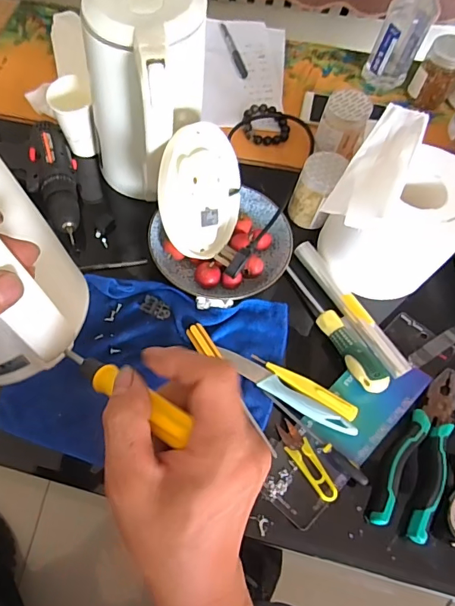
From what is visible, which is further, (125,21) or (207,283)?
(207,283)

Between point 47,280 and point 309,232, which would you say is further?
point 309,232

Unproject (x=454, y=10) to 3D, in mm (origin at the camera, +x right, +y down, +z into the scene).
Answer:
(515, -677, 1183)

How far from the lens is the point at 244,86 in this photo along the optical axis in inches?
28.67

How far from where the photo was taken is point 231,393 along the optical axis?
0.216m

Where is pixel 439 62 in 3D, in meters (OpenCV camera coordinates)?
(0.289, -0.335, 0.704)

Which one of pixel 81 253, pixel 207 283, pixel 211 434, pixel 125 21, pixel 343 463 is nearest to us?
pixel 211 434

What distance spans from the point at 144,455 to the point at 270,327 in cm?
35.6

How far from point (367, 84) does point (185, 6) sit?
404mm

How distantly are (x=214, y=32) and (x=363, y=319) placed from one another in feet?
1.787

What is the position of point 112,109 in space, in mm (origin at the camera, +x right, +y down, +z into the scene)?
(-135, -222, 511)

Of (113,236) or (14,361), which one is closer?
(14,361)

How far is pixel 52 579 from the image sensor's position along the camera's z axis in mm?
734

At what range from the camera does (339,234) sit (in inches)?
22.35

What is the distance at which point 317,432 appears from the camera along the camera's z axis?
1.632 ft

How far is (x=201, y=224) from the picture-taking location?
0.511 m

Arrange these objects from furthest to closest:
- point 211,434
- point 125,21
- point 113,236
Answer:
point 113,236 → point 125,21 → point 211,434

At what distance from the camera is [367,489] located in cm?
49.0

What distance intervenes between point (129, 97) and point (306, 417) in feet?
1.311

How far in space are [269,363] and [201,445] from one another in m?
0.323

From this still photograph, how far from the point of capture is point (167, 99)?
44.6cm

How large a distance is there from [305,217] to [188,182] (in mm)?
193

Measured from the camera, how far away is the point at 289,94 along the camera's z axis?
0.734 metres
